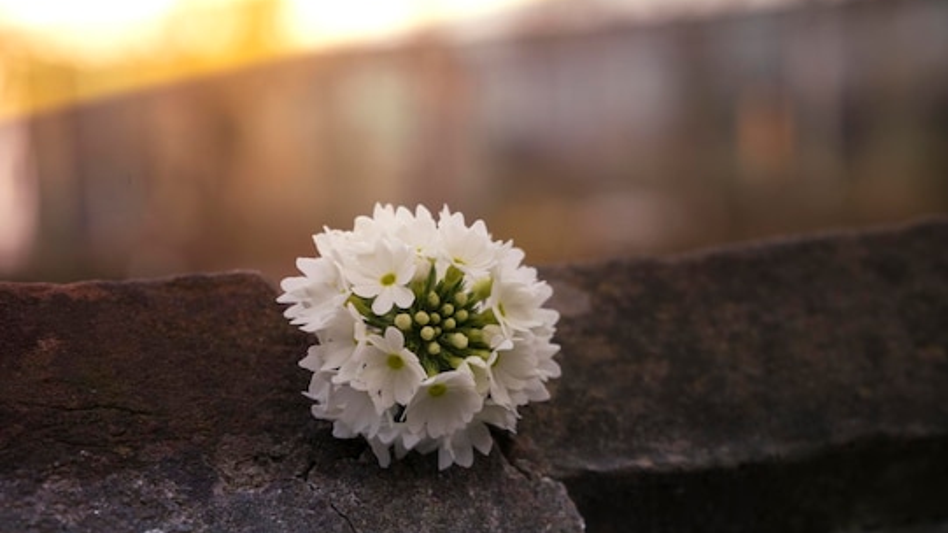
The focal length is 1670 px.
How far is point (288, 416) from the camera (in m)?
0.390
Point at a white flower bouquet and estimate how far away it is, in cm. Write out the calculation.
Pixel: (423, 332)
Opposite edges: (300, 262), (545, 398)
Size in pixels = √((545 − 300)² + (398 − 262)²) = 280 px
True size ≈ 6.2 cm
Distance = focal length × true size / size in pixels = 1670 × 6.2 / 280 = 37.0 cm
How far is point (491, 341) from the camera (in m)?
0.369
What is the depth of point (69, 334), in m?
0.390
